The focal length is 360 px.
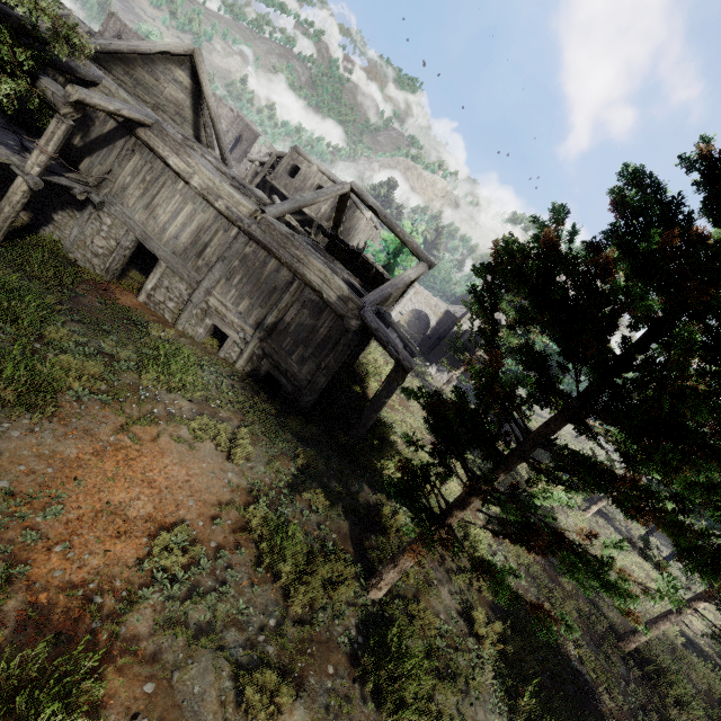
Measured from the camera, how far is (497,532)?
7387mm

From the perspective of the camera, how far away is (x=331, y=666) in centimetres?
578

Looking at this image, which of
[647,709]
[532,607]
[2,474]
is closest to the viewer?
[2,474]

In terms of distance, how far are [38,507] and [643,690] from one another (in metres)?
15.8

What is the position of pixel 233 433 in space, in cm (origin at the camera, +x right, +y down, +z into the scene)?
(-305, 175, 869)

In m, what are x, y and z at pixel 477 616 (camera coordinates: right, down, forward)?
(2.77, 6.10, 8.58)

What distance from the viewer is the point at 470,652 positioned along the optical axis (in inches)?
306

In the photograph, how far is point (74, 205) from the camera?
40.7 feet

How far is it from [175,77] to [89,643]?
20.7m

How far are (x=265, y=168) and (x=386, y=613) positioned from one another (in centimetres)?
3078

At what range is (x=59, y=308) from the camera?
875 cm

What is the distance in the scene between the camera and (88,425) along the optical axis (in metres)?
6.50

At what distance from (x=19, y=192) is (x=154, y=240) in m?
3.40

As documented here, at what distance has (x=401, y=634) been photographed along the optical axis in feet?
22.8

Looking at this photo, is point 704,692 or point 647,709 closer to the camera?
point 647,709

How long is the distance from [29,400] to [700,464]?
31.2 ft

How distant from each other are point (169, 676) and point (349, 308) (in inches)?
354

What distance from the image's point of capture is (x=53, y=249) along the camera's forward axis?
12102 millimetres

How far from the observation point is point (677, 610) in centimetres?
1121

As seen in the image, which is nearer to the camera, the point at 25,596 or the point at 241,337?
the point at 25,596

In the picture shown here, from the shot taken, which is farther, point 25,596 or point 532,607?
point 532,607

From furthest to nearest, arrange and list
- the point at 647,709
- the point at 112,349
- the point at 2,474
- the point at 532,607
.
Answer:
the point at 647,709, the point at 112,349, the point at 532,607, the point at 2,474

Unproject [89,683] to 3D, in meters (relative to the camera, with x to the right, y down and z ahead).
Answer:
(-3.00, 3.57, 3.99)
